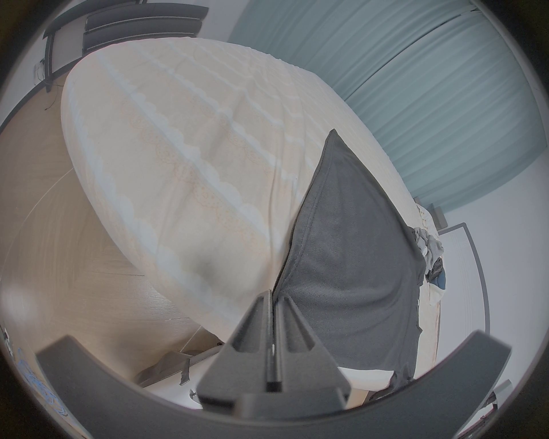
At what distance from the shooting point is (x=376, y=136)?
1.159 meters

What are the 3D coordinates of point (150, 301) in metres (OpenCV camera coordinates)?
(-0.382, 0.256, 0.340)

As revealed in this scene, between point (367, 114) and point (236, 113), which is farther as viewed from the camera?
point (367, 114)

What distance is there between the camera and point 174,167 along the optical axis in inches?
4.31

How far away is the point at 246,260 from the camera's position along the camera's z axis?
11.9 centimetres

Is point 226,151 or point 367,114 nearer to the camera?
point 226,151

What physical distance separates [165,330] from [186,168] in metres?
0.511

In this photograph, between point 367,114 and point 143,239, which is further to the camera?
point 367,114

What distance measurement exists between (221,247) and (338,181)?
0.215 m

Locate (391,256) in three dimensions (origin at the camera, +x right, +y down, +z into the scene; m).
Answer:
(0.247, 0.077, 0.258)

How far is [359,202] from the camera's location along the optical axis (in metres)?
0.256

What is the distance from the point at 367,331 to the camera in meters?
0.152

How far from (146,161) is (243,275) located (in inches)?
5.01

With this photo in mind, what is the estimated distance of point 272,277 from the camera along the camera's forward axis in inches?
4.89

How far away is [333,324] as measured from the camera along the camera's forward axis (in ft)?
0.431

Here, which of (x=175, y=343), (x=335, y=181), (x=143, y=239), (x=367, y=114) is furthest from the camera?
(x=367, y=114)

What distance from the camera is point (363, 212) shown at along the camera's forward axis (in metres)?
0.251

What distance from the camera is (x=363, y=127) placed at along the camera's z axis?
0.776m

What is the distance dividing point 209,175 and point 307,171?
0.136m

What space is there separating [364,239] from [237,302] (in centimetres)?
21.3

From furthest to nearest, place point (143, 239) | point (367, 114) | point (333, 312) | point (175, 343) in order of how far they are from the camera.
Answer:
1. point (367, 114)
2. point (175, 343)
3. point (333, 312)
4. point (143, 239)

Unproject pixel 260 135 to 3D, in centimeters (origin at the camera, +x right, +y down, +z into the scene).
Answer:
(-1.8, -11.2, 18.1)

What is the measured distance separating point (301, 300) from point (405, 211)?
766 mm
